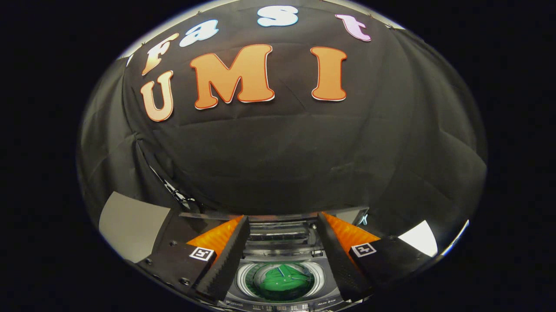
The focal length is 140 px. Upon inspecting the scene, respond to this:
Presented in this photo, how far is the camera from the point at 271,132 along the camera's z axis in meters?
0.633

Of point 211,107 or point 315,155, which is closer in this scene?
point 211,107

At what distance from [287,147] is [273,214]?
2.069ft

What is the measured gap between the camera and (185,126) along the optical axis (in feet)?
2.013

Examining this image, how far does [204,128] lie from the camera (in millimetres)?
626

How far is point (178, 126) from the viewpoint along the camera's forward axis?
612mm

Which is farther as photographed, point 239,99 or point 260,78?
point 239,99

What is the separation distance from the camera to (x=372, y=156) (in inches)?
26.67

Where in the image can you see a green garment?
(285,279)

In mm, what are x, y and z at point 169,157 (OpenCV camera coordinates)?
(-788, -32, 780)

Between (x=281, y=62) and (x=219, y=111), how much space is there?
0.376 m

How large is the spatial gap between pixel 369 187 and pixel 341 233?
87.2cm

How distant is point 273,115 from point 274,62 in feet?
0.899

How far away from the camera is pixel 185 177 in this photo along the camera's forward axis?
88.6 cm

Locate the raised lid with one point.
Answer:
(279, 234)

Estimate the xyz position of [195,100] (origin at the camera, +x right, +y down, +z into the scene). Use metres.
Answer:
(-0.412, -0.339, 0.531)

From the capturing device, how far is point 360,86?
0.488 metres

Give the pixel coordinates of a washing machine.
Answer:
(260, 299)

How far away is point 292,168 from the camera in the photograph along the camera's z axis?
0.741 metres

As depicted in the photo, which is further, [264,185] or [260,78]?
[264,185]
